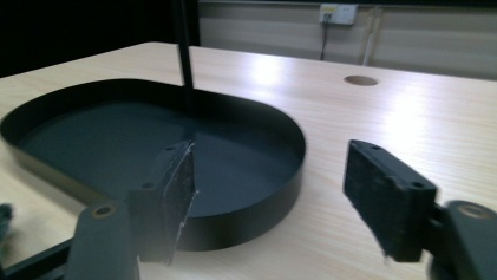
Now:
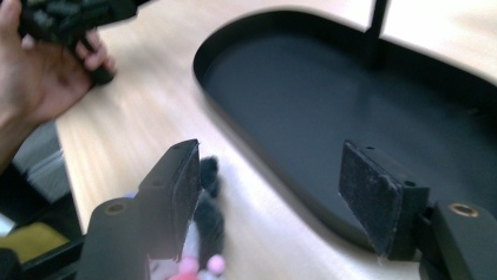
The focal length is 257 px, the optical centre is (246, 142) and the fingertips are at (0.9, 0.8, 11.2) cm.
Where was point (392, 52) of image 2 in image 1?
[204, 99]
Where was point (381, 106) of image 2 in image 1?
[205, 138]
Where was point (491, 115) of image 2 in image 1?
[277, 132]
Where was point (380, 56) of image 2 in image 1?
[198, 103]
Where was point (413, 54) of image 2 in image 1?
[218, 97]
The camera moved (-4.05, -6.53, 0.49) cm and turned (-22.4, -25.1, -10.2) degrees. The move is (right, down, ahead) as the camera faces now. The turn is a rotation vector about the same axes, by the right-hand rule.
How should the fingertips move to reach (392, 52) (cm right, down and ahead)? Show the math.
In image 1: (204, 99)
Lens distortion: small
Corrected for the turn = (204, 99) rotated by (22.4, 25.1, 10.2) degrees = (343, -20)
Parallax in y = -20 - 52 = -72 px
Pixels from centre = -20 - 142 = -162 px
Depth = (focal length * move down - pixels from centre * move ahead) / parallax = (257 * (-6.53) - (-162) * 0.49) / (-72) = (-1678.21 - (-79.38)) / (-72) = -1598.83 / (-72) = 22.2 cm
Right of the camera = (x - centre x) * depth / focal length = (392 - 246) * 22.2 / 257 = 12.6 cm
Down from the camera = (y - centre y) * depth / focal length = (52 - 142) * 22.2 / 257 = -7.8 cm
Offset = (right, down, depth) - fingertips = (12.6, -7.8, 22.2) - (0.9, 0.8, 11.2) = (11.7, -8.6, 11.0) cm
Between the fingers? no
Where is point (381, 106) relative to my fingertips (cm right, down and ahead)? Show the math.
In image 1: (205, 138)
Lens distortion: small
Corrected for the turn = (205, 138) rotated by (22.4, 25.1, 10.2) degrees = (334, 31)
Parallax in y = 31 - 106 = -75 px
Pixels from centre = 31 - 142 = -111 px
Depth = (focal length * move down - pixels from centre * move ahead) / parallax = (257 * (-6.53) - (-111) * 0.49) / (-75) = (-1678.21 - (-54.39)) / (-75) = -1623.82 / (-75) = 21.7 cm
Right of the camera = (x - centre x) * depth / focal length = (381 - 246) * 21.7 / 257 = 11.4 cm
Down from the camera = (y - centre y) * depth / focal length = (106 - 142) * 21.7 / 257 = -3.0 cm
Offset = (right, down, depth) - fingertips = (11.4, -3.0, 21.7) - (0.9, 0.8, 11.2) = (10.5, -3.8, 10.5) cm
Between the fingers? no
